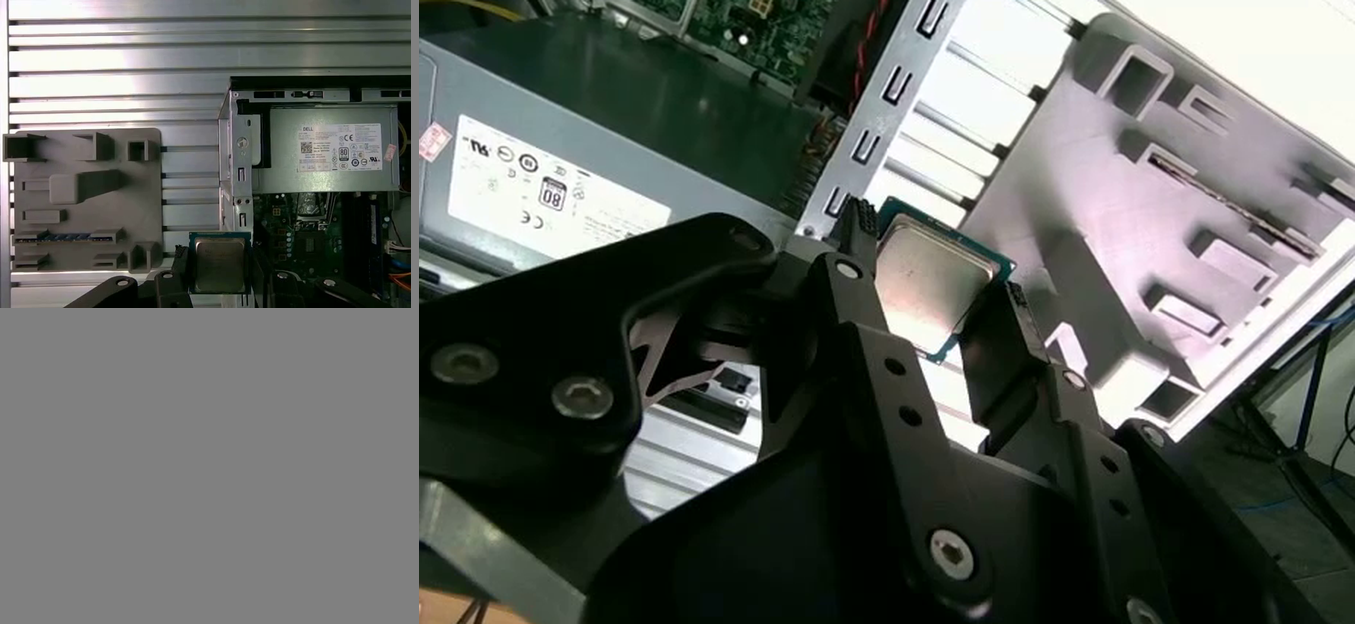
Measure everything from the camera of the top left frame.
Range to the cpu near (218,263), in m?
=> It's 0.147 m away.
What distance is the spot at (341,69) from the camera at, in m?
=> Looks like 0.390 m.
Which of the spot at (71,281) and the spot at (168,272) is at the front, depth-wise?
=> The spot at (168,272) is closest.
nearer the camera? the spot at (201,164) or the spot at (231,92)
=> Pretty sure it's the spot at (231,92).
How far does the spot at (341,69) sit from the cpu near (218,263), in m?
=> About 0.374 m, straight-line.
What's the length of the vector from the spot at (231,92) to the spot at (201,164), in m?
=> Around 0.180 m.
Tell me how far into the scene the spot at (251,45) sits, measured from the camera. Answer in m.
=> About 0.390 m.
